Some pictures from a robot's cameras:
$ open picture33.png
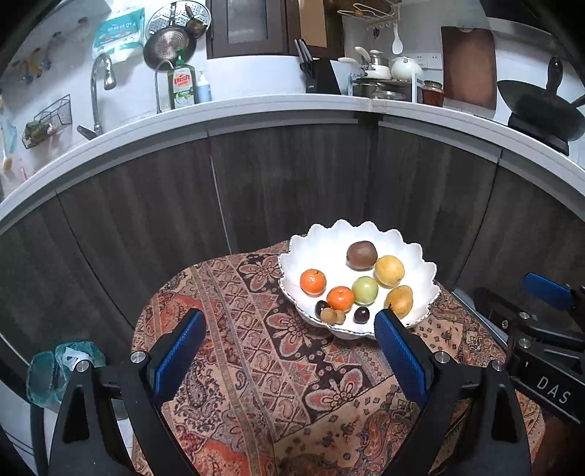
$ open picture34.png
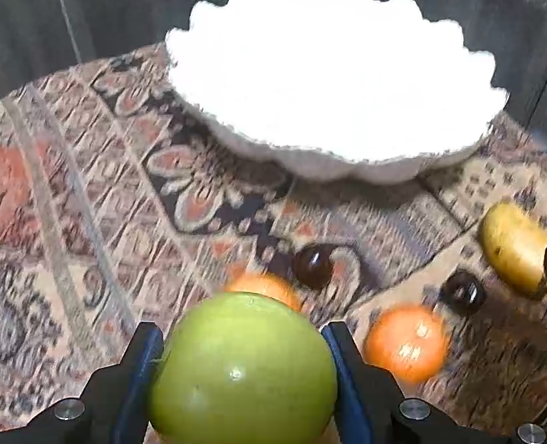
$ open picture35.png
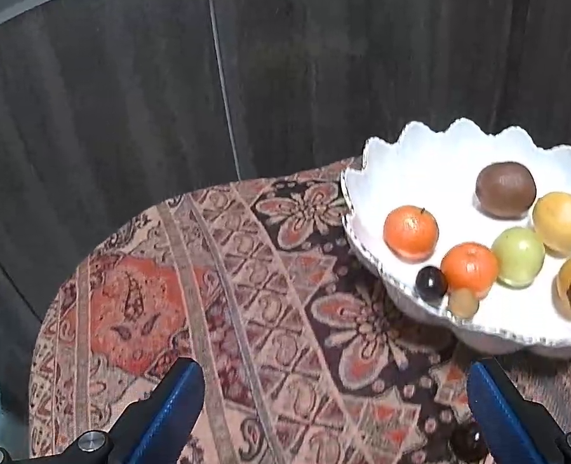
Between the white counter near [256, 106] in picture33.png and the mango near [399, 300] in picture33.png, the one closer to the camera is the mango.
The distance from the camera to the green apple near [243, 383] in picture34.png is 8cm.
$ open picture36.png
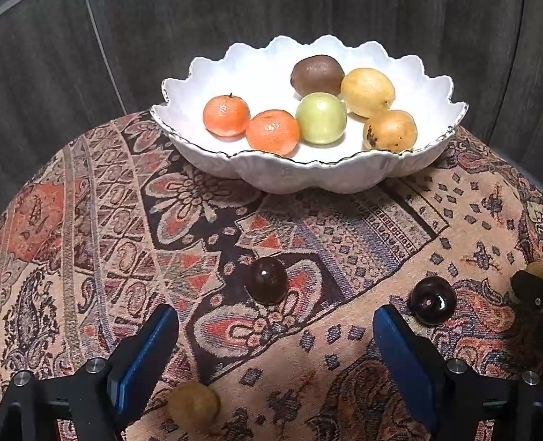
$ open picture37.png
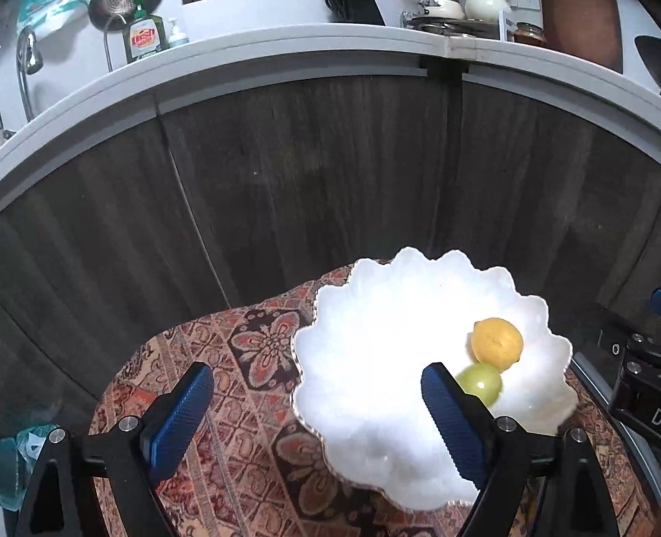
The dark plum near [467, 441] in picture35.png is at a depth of 18cm.
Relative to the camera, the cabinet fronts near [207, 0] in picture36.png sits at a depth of 37cm.
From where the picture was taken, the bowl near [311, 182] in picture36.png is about 18cm away.
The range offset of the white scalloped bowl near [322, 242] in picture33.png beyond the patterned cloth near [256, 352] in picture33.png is 15cm.
